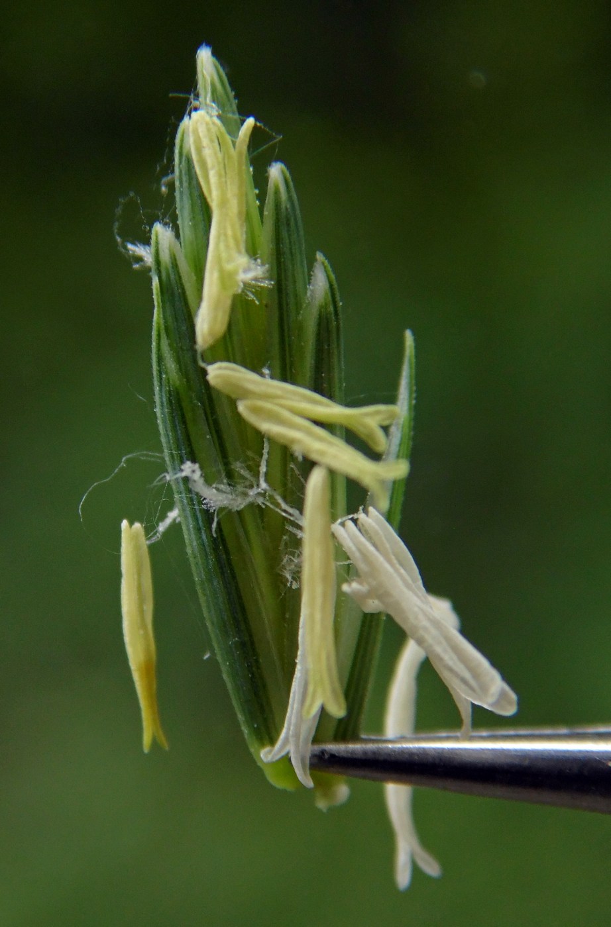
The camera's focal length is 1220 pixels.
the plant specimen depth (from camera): 2.3 centimetres
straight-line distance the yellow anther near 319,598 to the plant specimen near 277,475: 0.3 centimetres
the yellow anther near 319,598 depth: 2.0 centimetres
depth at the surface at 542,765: 2.0 centimetres
